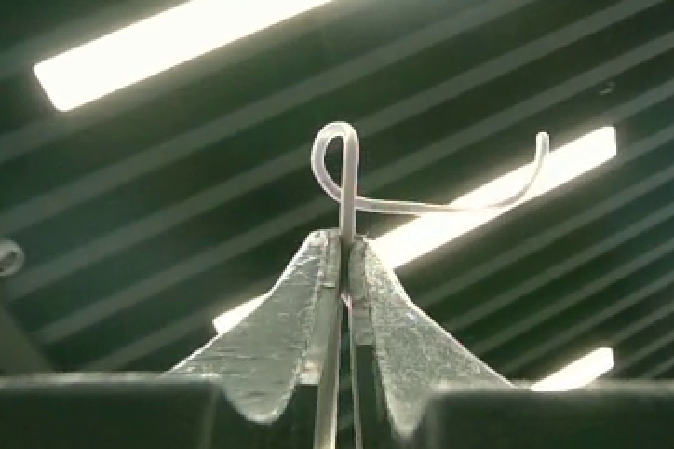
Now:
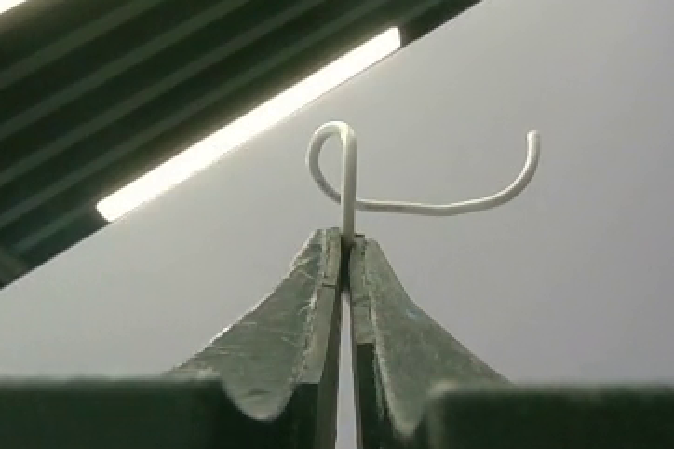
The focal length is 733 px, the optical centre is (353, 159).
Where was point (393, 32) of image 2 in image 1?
[603, 352]
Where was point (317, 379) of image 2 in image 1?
on the gripper
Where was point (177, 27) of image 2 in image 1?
hidden
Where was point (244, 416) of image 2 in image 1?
on the gripper
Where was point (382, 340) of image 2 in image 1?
on the gripper
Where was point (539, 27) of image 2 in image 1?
out of view
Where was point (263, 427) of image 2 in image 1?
on the gripper
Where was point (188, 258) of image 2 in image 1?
out of view
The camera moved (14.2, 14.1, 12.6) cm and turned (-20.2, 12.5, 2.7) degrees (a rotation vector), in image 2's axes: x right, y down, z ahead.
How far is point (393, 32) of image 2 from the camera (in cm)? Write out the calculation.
In image 1: (603, 352)
Lens distortion: small
Corrected for the turn = (603, 352) rotated by (20.2, -12.5, -2.7) degrees = (431, 78)
Shift in y = 78 - 32 = 46 px
Pixels from centre = 78 - 159 = -81 px
Depth = (focal length * move down - pixels from centre * move ahead) / shift = (733 * 14.1 - (-81) * 12.6) / 46 = (10335.3 - (-1020.6)) / 46 = 11355.9 / 46 = 246.9 cm
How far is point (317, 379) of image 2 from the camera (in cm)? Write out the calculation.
In image 1: it moves with the camera, so can't triangulate
Depth ~ 7.3 cm
